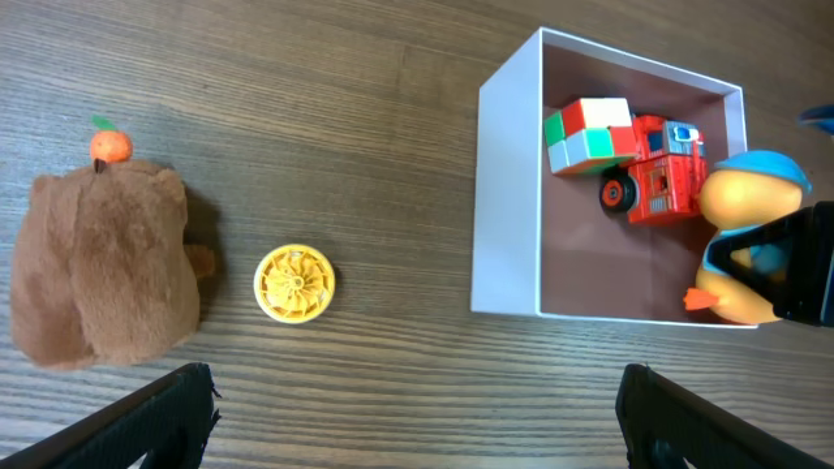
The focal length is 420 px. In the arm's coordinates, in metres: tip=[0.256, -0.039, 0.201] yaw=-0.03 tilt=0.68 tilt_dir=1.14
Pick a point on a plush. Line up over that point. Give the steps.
Plush: pixel (106, 267)
Where the gripper would land: (324, 328)
Gap right in the image ≈ -0.108 m
Gap up in the image ≈ 0.033 m
Image right, in the arm's axes = (cos(yaw), sin(yaw)) = (cos(-0.03), sin(-0.03)) = (1.000, -0.030)
Image up, in the arm's axes = (-sin(yaw), cos(yaw)) = (0.030, 1.000)
Move = gap right · image right + gap up · image up = -0.108 · (1.000, -0.030) + 0.033 · (0.030, 1.000) = (-0.107, 0.036) m
New position = tip + move = (0.256, -0.039) + (-0.107, 0.036) = (0.149, -0.003) m
Distance to move = √((-0.107)² + 0.036²) = 0.113 m
Lined up before moving (within 0.02 m)? 0.113 ≥ 0.02, so no
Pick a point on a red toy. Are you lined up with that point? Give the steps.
Red toy: pixel (649, 189)
Where the gripper would land: (324, 328)
Gap right in the image ≈ 0.251 m
Gap up in the image ≈ 0.112 m
Image right, in the arm's axes = (cos(yaw), sin(yaw)) = (cos(-0.03), sin(-0.03)) = (1.000, -0.030)
Image up, in the arm's axes = (-sin(yaw), cos(yaw)) = (0.030, 1.000)
Move = gap right · image right + gap up · image up = 0.251 · (1.000, -0.030) + 0.112 · (0.030, 1.000) = (0.254, 0.104) m
New position = tip + move = (0.256, -0.039) + (0.254, 0.104) = (0.510, 0.065) m
Distance to move = √(0.254² + 0.104²) = 0.274 m
Lined up (within 0.02 m)? 0.274 ≥ 0.02, so no
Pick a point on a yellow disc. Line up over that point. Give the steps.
Yellow disc: pixel (293, 274)
Where the gripper would land: (324, 328)
Gap right in the image ≈ -0.023 m
Gap up in the image ≈ 0.035 m
Image right, in the arm's axes = (cos(yaw), sin(yaw)) = (cos(-0.03), sin(-0.03)) = (1.000, -0.030)
Image up, in the arm's axes = (-sin(yaw), cos(yaw)) = (0.030, 1.000)
Move = gap right · image right + gap up · image up = -0.023 · (1.000, -0.030) + 0.035 · (0.030, 1.000) = (-0.022, 0.036) m
New position = tip + move = (0.256, -0.039) + (-0.022, 0.036) = (0.234, -0.003) m
Distance to move = √((-0.022)² + 0.036²) = 0.042 m
Lined up before moving (within 0.02 m)? 0.042 ≥ 0.02, so no
